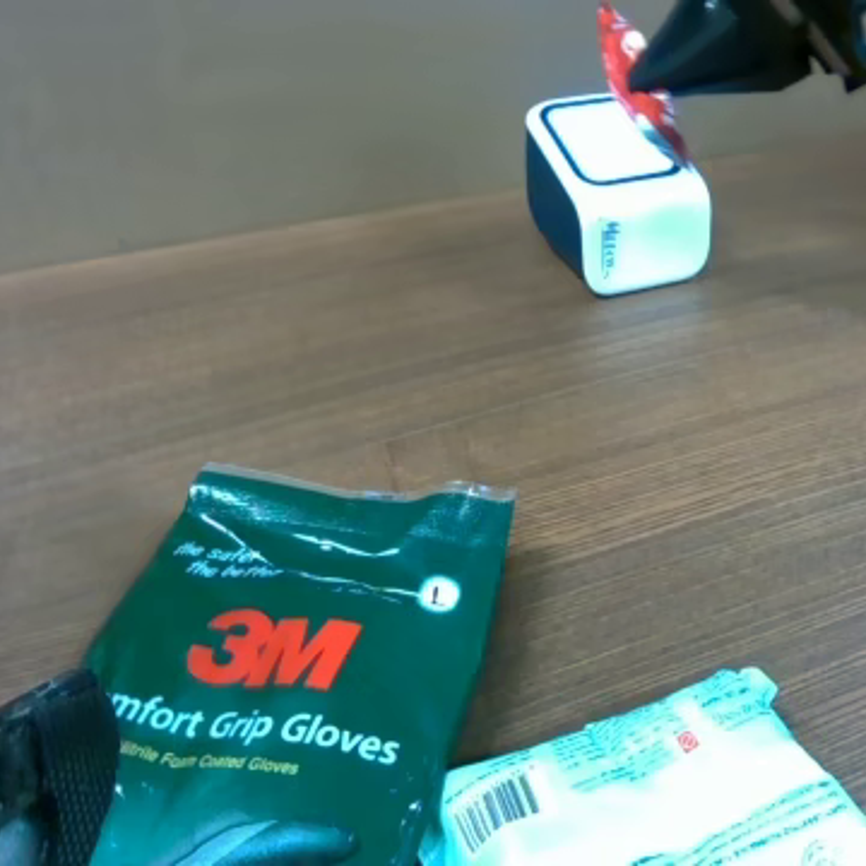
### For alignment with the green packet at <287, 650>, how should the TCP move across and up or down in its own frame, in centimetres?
The sideways and vertical offset from the gripper's axis to the green packet at <287, 650> is 7.8 cm left and 10.8 cm down.

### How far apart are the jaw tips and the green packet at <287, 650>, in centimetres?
It measures 18.7 cm.

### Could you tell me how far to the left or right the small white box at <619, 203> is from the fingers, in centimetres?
Roughly 5.6 cm right for the small white box at <619, 203>.

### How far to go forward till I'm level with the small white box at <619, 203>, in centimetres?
Approximately 40.1 cm.

